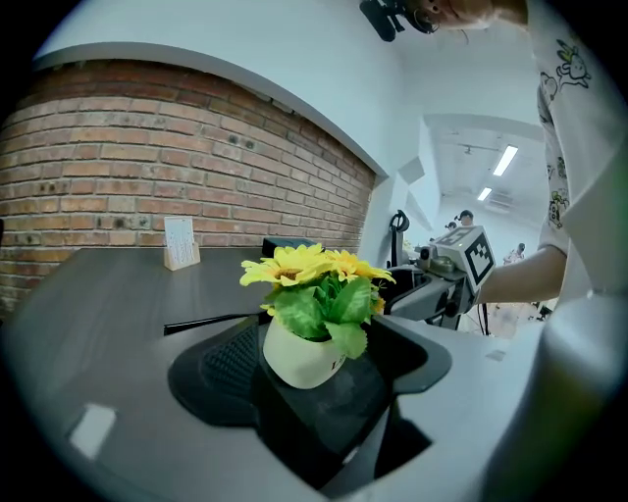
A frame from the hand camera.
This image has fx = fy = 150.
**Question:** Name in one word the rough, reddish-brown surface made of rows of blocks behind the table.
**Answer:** Wall

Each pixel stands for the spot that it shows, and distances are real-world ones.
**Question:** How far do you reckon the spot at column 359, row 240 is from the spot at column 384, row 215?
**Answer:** 31.3 cm

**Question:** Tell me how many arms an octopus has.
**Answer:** An octopus has eight arms.

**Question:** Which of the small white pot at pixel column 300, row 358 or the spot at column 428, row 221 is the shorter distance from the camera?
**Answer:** the small white pot at pixel column 300, row 358

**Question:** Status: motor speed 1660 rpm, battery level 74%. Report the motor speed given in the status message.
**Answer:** 1660 rpm

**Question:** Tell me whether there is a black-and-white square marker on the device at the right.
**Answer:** Yes, the device at the right has a black-and-white square marker on it.

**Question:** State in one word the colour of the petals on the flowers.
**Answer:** Yellow

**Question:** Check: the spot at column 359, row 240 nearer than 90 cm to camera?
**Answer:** no

